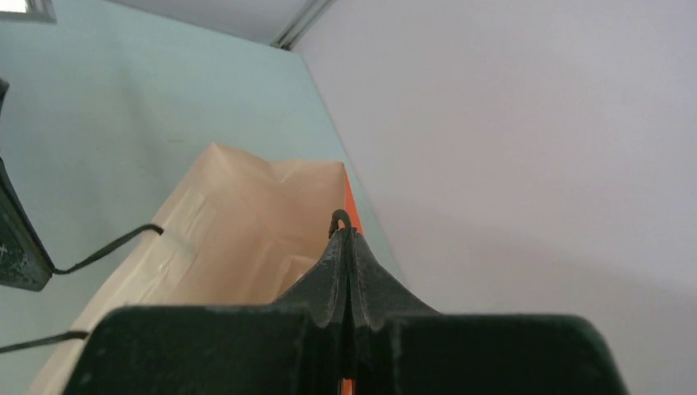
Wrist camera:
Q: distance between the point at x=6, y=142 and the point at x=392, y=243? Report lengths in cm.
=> approx 62.9 cm
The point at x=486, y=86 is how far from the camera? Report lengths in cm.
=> Around 62.0 cm.
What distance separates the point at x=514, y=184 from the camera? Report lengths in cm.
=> The point at x=514, y=184 sits about 61.5 cm away.
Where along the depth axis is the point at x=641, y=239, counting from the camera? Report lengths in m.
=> 0.522 m from the camera.
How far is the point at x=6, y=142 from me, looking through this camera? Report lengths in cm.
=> The depth is 36.6 cm.
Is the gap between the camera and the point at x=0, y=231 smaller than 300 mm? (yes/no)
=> Yes.
